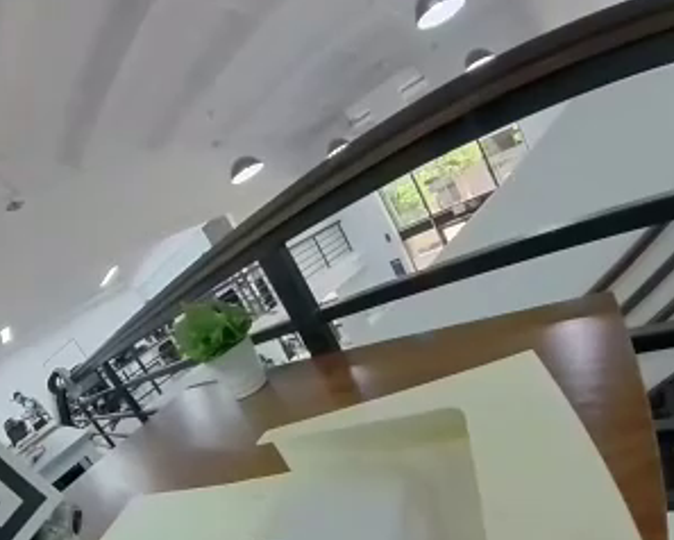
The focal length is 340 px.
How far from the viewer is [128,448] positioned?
0.620m

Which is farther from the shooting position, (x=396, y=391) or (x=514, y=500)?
(x=396, y=391)

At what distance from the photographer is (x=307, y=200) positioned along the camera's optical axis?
602 millimetres

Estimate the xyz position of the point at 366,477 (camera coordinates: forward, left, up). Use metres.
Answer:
(0.252, -0.031, -0.167)

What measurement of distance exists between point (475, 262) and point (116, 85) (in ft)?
14.235

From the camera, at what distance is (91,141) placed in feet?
12.283

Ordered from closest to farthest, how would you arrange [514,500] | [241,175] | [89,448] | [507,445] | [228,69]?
1. [514,500]
2. [507,445]
3. [89,448]
4. [228,69]
5. [241,175]

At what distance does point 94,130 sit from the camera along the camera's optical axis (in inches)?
142.89

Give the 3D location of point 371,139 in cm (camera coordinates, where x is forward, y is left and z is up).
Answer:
(52.6, -5.2, 19.0)

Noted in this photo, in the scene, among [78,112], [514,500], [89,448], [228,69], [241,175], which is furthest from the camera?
[241,175]

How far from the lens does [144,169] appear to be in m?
4.612

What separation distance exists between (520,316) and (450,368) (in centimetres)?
12.5

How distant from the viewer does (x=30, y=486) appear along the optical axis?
10.0 centimetres

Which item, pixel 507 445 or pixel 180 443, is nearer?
pixel 507 445

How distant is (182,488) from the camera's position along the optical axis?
14.05 inches

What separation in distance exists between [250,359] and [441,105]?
0.495 m

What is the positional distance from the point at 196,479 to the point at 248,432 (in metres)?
0.106

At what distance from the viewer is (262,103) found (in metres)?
5.336

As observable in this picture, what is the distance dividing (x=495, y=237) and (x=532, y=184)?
0.311 m

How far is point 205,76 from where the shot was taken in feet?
13.692

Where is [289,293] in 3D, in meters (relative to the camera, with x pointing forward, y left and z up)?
(0.708, 0.096, -0.047)

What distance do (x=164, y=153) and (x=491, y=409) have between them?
18.514 ft

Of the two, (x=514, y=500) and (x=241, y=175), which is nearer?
(x=514, y=500)
